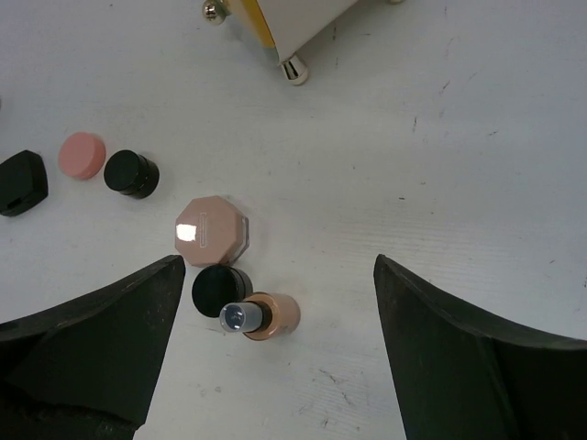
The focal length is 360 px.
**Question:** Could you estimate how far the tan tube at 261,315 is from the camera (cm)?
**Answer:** 25.4 cm

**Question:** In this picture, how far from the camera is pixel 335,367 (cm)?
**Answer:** 29.7 cm

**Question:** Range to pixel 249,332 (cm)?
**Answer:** 25.3 cm

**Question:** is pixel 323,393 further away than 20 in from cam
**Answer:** No

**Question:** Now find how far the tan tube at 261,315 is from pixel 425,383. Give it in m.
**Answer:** 0.169 m

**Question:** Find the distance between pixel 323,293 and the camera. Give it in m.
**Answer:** 0.313 m

